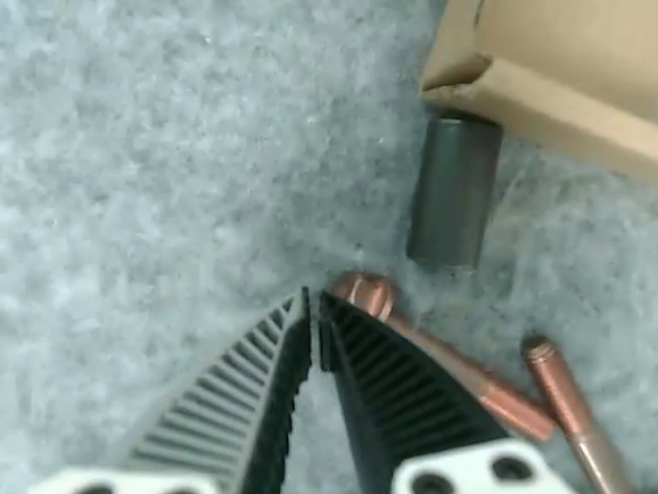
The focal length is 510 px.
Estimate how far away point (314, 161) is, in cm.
12.1
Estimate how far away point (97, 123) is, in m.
0.117
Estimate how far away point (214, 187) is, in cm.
12.1
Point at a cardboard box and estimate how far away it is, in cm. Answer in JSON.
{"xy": [598, 66], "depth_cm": 12.1}
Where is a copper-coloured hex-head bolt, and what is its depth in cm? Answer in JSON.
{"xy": [370, 291], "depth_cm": 12.3}
